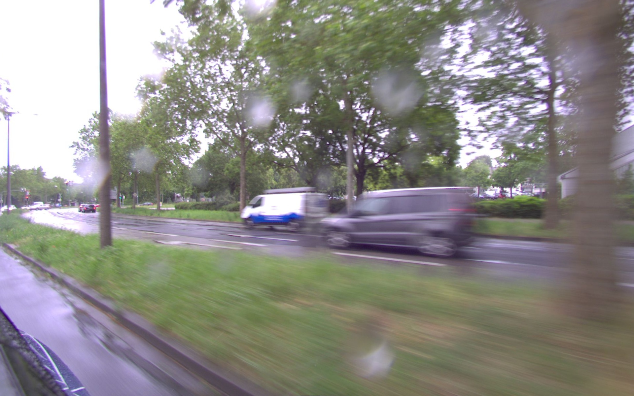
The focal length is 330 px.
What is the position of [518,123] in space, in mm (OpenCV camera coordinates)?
(10844, -3771, 17320)

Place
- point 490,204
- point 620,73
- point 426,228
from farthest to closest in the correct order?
point 426,228, point 490,204, point 620,73

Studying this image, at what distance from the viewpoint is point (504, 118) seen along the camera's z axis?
57.8ft

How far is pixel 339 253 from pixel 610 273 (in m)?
10.7

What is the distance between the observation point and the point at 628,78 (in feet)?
8.80

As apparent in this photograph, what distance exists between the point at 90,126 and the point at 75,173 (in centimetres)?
871

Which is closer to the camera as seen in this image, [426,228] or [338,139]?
[426,228]

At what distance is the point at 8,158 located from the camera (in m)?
34.9

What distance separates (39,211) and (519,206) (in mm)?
97986

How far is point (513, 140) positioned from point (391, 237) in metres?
13.4

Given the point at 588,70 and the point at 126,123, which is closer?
the point at 588,70

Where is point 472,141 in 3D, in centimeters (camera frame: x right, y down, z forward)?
(816, -276, 1679)

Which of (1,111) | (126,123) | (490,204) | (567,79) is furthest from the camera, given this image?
(126,123)

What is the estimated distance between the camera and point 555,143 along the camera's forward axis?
45.2 ft

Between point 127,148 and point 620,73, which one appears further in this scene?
point 127,148

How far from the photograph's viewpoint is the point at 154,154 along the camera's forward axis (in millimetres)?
36937

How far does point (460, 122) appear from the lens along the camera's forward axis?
17.7 m

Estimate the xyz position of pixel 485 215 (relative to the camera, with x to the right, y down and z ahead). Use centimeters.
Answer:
(406, 44, 772)

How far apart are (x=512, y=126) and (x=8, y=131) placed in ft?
153

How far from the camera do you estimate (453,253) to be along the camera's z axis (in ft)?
27.8

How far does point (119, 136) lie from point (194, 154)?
1001 cm

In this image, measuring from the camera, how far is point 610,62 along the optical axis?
8.94 feet

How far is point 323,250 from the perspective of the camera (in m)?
15.2
